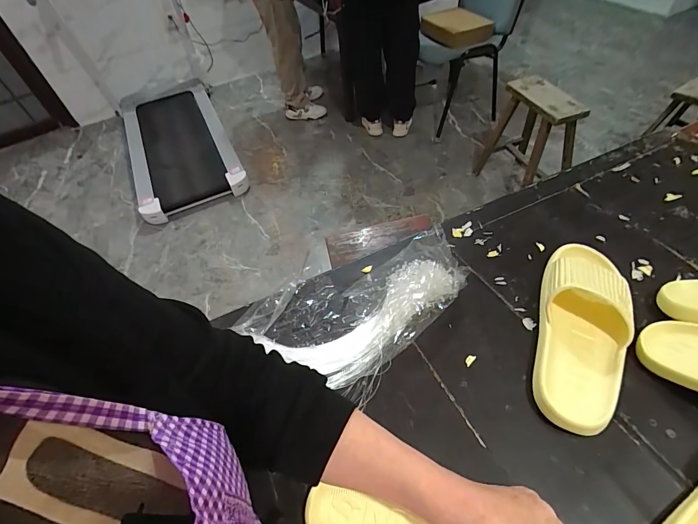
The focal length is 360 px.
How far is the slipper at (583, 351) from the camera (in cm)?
46.2
